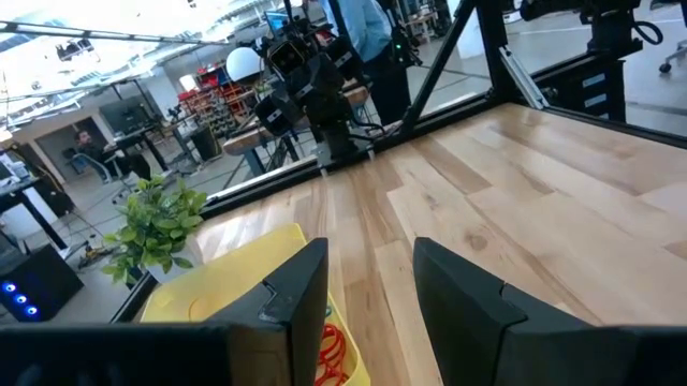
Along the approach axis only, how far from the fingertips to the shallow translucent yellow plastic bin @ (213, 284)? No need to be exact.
About 261 millimetres
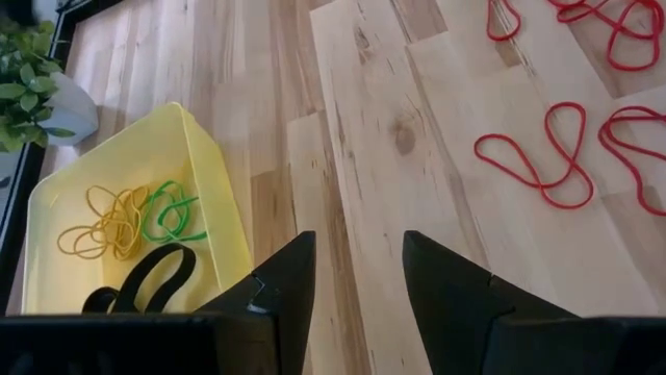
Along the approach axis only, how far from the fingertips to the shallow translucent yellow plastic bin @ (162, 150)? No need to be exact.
About 247 millimetres
